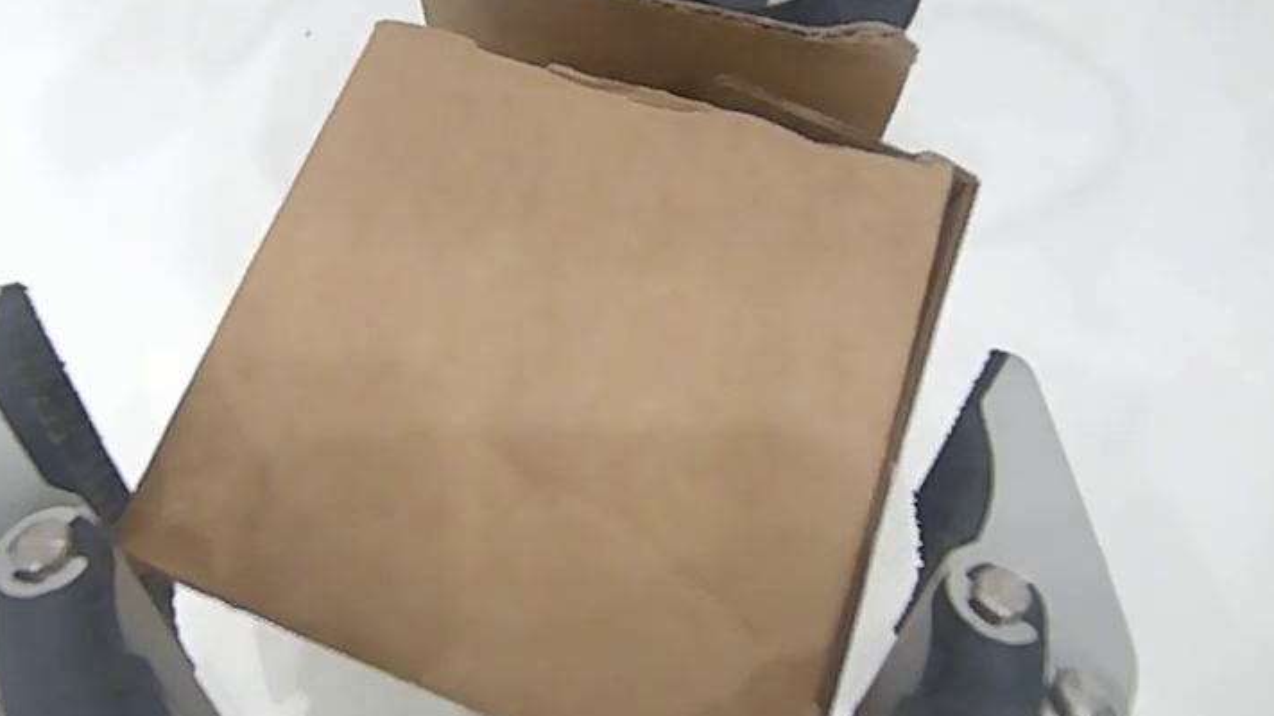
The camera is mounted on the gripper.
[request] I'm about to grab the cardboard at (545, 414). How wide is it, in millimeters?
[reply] Approximately 80 mm.
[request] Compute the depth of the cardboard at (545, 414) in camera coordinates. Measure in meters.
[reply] Approximately 0.097 m.
